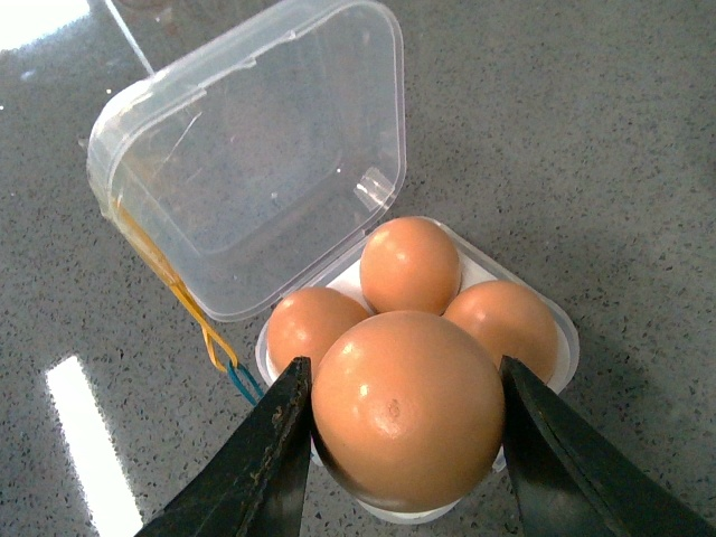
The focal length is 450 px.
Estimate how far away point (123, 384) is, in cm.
22.8
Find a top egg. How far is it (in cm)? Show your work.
Location: (411, 271)
Endpoints: (360, 265), (460, 265)
Size in pixels = 460 - 360 = 100 px
True size ≈ 4.0 cm
Depth = focal length * true size / size in pixels = 450 * 4.0 / 100 = 18.0 cm
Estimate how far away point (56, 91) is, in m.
0.434
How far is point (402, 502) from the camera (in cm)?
8.2
